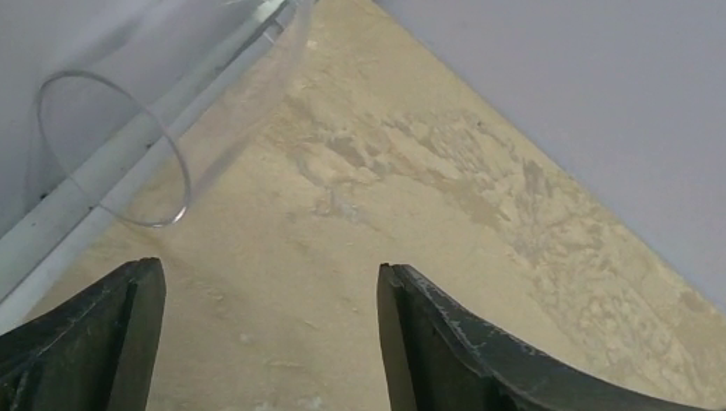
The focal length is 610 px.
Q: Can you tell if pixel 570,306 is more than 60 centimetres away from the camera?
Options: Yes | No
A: No
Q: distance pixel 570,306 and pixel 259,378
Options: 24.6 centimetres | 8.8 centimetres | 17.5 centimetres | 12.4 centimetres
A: 17.5 centimetres
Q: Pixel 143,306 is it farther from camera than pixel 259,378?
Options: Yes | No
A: No
